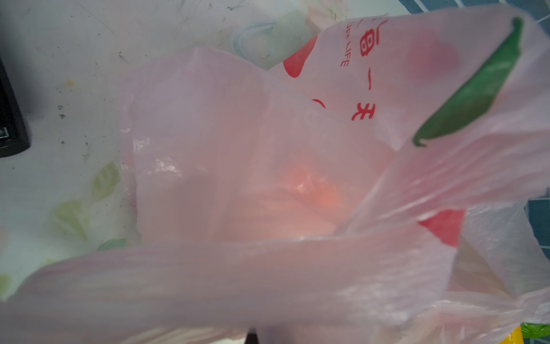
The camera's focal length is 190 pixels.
depth from camera for the surface at (80, 102)
1) 26 cm
2) 16 cm
2
In this photo, does the surface at (105, 26) lie less than 9 cm from the point the shot was taken from?
1) Yes
2) No
2
How far away from the viewer does the surface at (66, 215) sit?
1) 15 cm
2) 30 cm
1
The surface at (117, 228) is how far from the camera?
1) 23 cm
2) 16 cm
2
What depth would a depth sensor at the camera report for the surface at (79, 245)?
1) 6 cm
2) 15 cm
3) 9 cm
2
Is distance camera to the surface at (93, 43) smaller than 7.7 cm?
1) Yes
2) No
2
